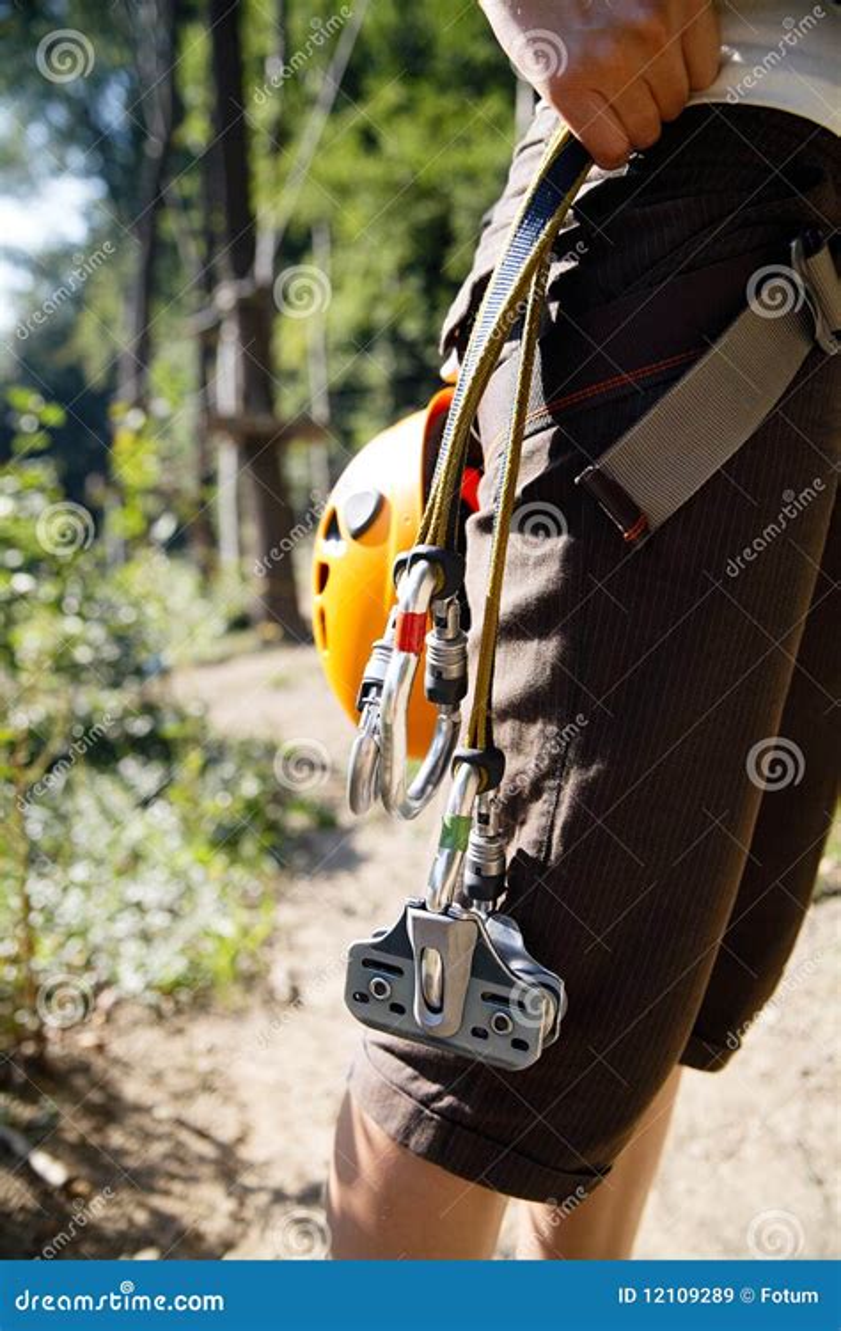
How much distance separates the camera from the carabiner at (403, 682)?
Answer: approximately 83.3 centimetres
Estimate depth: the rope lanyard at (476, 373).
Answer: approximately 86.1 centimetres
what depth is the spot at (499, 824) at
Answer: approximately 87.0 centimetres
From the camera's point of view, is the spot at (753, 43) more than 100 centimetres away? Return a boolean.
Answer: false
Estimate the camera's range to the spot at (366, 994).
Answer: approximately 87.0 centimetres
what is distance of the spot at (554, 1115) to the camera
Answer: approximately 85.9 centimetres
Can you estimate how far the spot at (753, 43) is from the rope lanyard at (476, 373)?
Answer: approximately 19.2 centimetres
